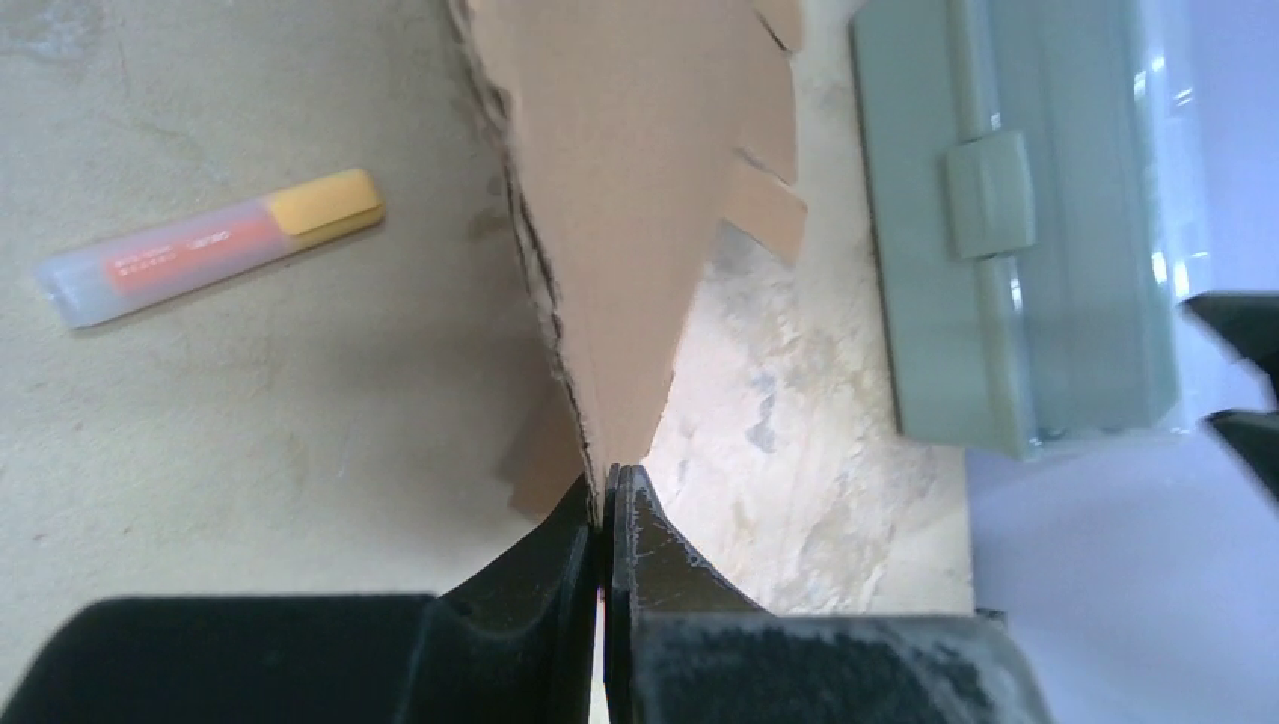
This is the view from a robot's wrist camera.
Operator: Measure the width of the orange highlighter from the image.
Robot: To fit around the orange highlighter, the fingers should spread 24 mm.
